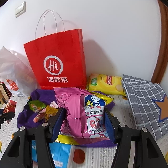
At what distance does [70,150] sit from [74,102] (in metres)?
0.14

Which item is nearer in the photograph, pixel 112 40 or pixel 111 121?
pixel 111 121

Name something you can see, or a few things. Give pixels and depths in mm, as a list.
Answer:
- pink bag [82,114]: 100 mm
- purple cloth [22,121]: 239 mm
- small sweets [41,111]: 277 mm

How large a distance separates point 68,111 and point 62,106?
1.7cm

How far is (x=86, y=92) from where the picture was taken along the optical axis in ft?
0.42

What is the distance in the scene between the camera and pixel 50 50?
244 millimetres

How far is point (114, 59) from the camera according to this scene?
0.38 metres

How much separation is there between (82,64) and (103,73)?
19.0 centimetres

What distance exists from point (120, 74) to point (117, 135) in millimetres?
413

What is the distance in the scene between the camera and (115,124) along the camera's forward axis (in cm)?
7.3

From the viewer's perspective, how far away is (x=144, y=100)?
11.14 inches

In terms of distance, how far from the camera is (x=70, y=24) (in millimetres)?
287

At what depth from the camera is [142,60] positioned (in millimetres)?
355

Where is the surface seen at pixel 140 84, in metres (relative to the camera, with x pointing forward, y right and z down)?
(0.358, 0.302, -0.002)

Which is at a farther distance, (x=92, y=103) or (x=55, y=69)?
(x=55, y=69)

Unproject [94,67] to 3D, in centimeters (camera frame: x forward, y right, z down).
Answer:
(41.3, 5.4, -8.5)

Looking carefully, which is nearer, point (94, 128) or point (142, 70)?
point (94, 128)

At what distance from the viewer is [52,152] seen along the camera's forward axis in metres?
0.14
